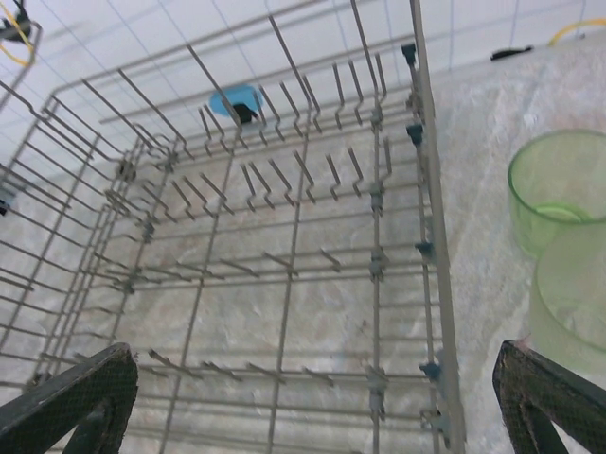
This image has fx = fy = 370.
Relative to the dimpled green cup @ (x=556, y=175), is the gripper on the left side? yes
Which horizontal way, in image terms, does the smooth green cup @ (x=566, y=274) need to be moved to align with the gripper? left
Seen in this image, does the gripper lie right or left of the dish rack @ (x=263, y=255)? right
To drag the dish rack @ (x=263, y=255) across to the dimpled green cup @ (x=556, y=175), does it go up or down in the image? up
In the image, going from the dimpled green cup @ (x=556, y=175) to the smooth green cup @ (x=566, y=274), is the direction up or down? down
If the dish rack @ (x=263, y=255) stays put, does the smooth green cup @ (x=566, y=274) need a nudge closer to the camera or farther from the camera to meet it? farther
